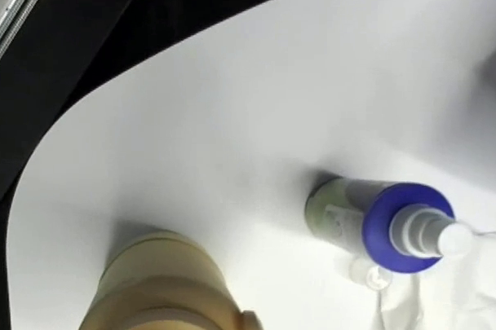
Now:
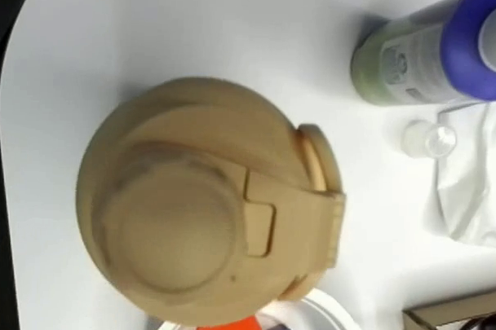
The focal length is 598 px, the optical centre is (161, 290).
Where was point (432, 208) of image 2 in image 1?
[377, 326]
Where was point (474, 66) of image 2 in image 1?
[386, 246]
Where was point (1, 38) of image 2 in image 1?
[12, 179]
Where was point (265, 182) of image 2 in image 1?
out of view
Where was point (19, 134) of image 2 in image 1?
[24, 259]
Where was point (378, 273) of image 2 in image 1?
out of view
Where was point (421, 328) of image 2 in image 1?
out of view
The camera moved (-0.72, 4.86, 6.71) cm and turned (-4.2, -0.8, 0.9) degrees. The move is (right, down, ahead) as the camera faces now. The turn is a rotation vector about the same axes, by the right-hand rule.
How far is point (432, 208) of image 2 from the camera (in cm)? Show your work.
In image 1: (377, 326)
Lens distortion: small
With the camera's turn undone = (377, 326) rotated by (4.2, 0.8, -0.9) degrees = (386, 279)
Parallax in y = 279 − 208 = 71 px
Pixels from centre = 279 − 290 = -11 px
Depth = (focal length × move down − pixels from centre × move ahead) ÷ parallax = (598 × 4.86 − (-11) × 6.71) ÷ 71 = (2906.28 − (-73.81)) ÷ 71 = 2980.09 ÷ 71 = 42.0 cm
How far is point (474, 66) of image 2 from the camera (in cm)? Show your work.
In image 1: (386, 246)
Lens distortion: small
With the camera's turn undone = (386, 246) rotated by (4.2, 0.8, -0.9) degrees = (396, 198)
Parallax in y = 198 − 66 = 132 px
Pixels from centre = 198 − 290 = -92 px
Depth = (focal length × move down − pixels from centre × move ahead) ÷ parallax = (598 × 4.86 − (-92) × 6.71) ÷ 132 = (2906.28 − (-617.32)) ÷ 132 = 3523.6 ÷ 132 = 26.7 cm
